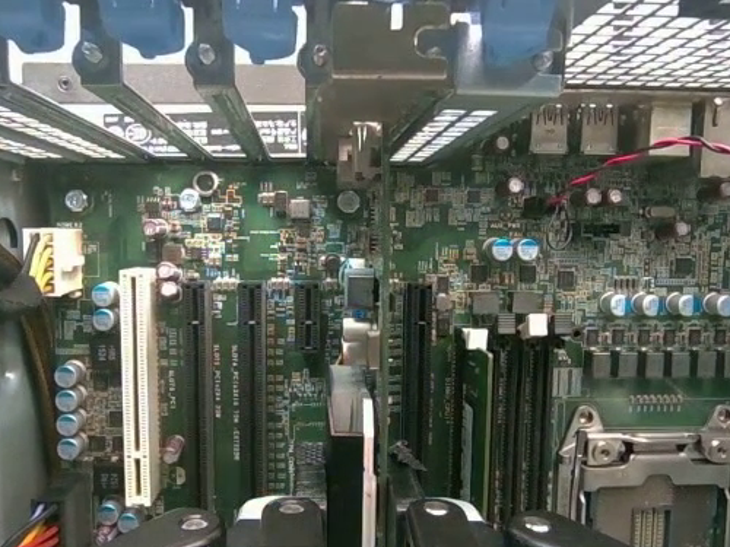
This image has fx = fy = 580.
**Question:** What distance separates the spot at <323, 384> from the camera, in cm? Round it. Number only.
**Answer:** 22

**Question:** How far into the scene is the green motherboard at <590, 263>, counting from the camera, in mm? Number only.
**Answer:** 224

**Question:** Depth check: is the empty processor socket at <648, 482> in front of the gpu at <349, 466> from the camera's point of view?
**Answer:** No

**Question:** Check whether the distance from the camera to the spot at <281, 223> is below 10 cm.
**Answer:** No

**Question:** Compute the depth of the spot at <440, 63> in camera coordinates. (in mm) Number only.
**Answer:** 104

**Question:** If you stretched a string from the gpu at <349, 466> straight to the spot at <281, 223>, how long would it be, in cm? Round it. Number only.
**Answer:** 11

